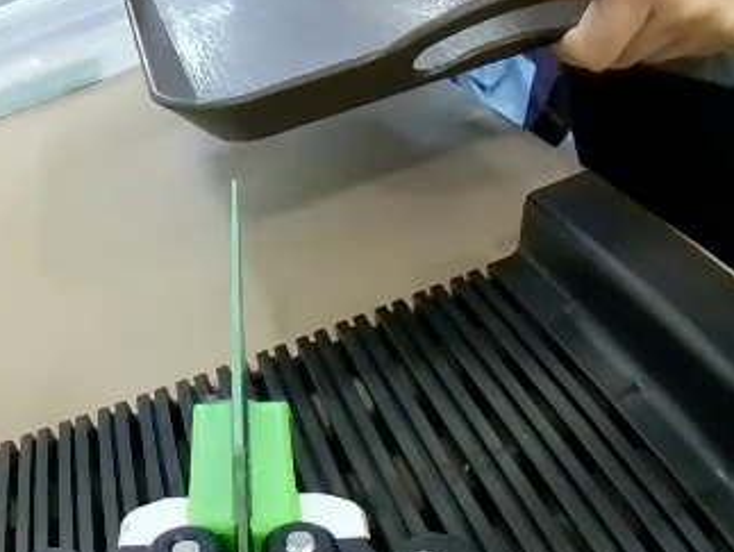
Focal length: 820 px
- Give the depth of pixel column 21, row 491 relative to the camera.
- Roughly 25.9 cm.
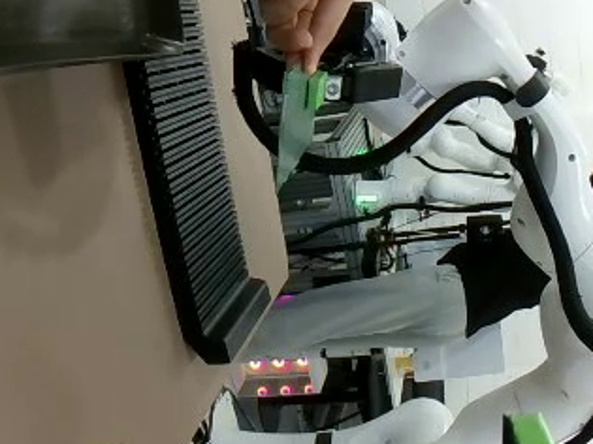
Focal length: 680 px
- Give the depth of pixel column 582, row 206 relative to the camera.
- Roughly 69.1 cm.
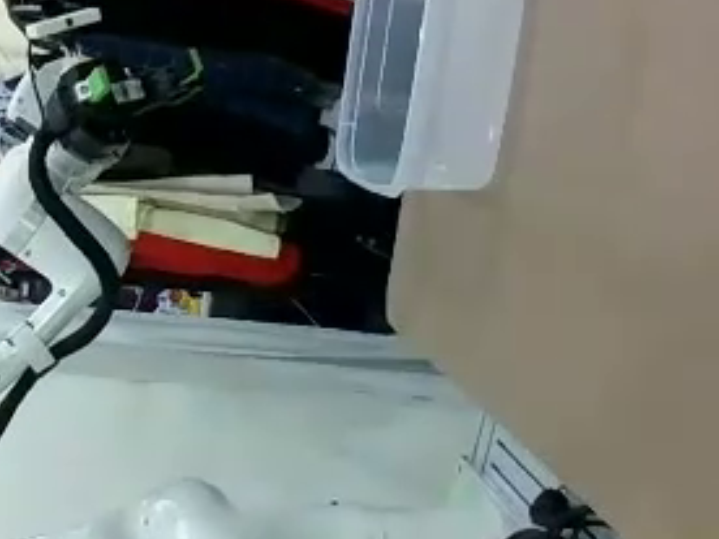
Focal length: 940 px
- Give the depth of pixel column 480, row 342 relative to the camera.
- Roughly 86.4 cm.
